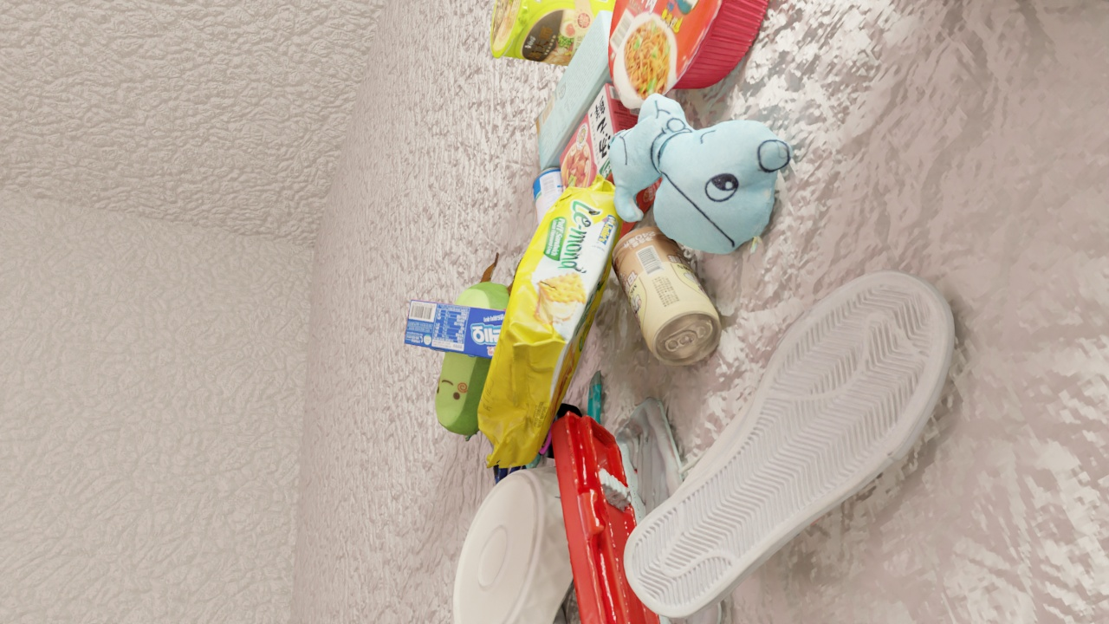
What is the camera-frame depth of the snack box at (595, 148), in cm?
78.6
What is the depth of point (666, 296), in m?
0.61
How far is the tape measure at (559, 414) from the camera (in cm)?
80.1
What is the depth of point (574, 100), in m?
0.82
